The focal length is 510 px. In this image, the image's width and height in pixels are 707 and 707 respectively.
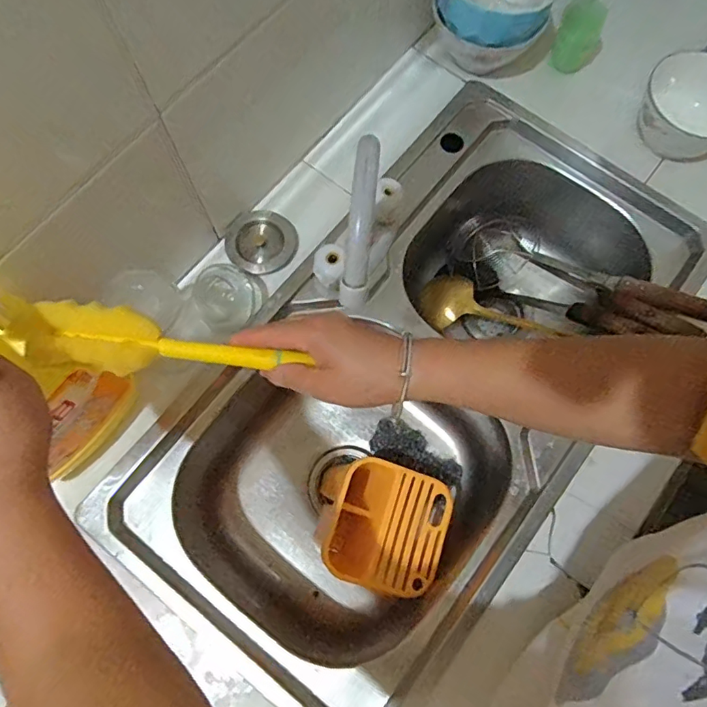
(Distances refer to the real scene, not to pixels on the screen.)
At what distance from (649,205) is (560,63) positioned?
25.0 cm

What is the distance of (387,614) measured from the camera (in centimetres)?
67.9

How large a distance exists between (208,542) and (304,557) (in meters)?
0.138

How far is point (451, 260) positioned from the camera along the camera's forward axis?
30.66 inches

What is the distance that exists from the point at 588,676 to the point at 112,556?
464 mm

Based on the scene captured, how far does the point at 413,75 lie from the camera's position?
723mm

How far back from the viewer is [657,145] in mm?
662

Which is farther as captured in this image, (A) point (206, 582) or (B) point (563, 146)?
(B) point (563, 146)

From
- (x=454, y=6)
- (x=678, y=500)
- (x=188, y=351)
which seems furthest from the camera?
(x=454, y=6)

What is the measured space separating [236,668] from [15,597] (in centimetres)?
32.0

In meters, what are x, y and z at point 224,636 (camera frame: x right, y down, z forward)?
(-0.133, 0.291, 0.516)

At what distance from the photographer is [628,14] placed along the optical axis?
0.798 metres

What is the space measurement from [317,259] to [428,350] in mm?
242

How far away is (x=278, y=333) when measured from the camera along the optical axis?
39.2cm

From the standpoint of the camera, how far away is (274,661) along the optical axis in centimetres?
51.4

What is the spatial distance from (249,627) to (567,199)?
669 mm

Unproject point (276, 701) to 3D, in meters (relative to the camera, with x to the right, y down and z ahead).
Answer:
(-0.076, 0.348, 0.496)

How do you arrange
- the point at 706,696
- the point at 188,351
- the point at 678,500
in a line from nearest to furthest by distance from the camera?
the point at 706,696 < the point at 188,351 < the point at 678,500

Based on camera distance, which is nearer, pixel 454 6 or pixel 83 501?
pixel 83 501

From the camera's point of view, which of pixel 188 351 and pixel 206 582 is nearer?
pixel 188 351

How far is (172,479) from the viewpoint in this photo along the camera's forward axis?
0.585 metres

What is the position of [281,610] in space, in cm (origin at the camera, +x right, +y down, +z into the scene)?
(-9.3, 33.2, 64.6)

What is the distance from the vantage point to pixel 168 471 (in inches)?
23.15
